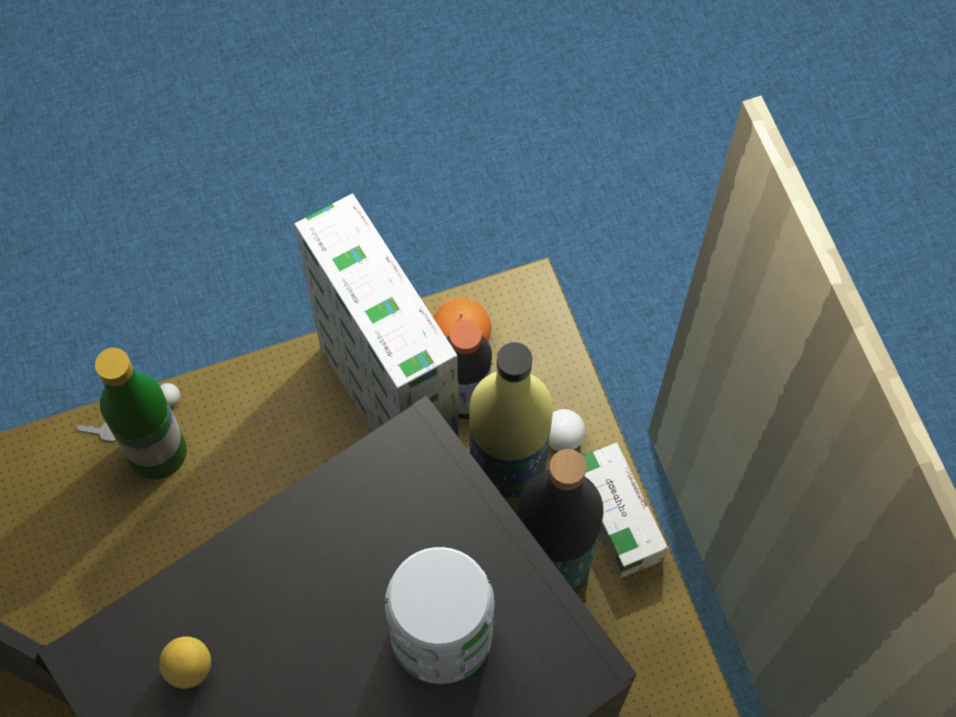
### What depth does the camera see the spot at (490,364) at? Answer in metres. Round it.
1.6

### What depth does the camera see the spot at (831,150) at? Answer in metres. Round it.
2.7

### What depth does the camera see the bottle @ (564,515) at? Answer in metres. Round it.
1.4

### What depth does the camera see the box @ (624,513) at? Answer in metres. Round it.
1.6

